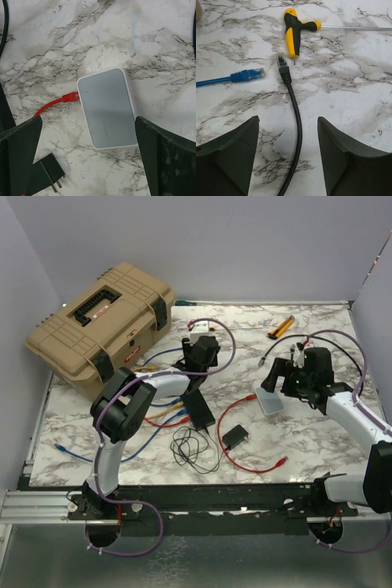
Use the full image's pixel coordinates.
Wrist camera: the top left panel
Along the gripper's pointing direction, the red plug at (70, 97) lies ahead of the fingertips by 0.074m.
From the look of it, the small black adapter block at (45, 175) is 0.254m from the camera.
Relative to the gripper, the small black adapter block at (45, 175) is on the left.
The forward offset of the flat white-grey box at (106, 108) from the gripper's fingertips along the approach axis is 0.045m.
To line up with the red plug at (70, 97), the gripper must shift left.
The left/right gap between the gripper fingers and the flat white-grey box at (106, 108) measures 0.023m to the right.
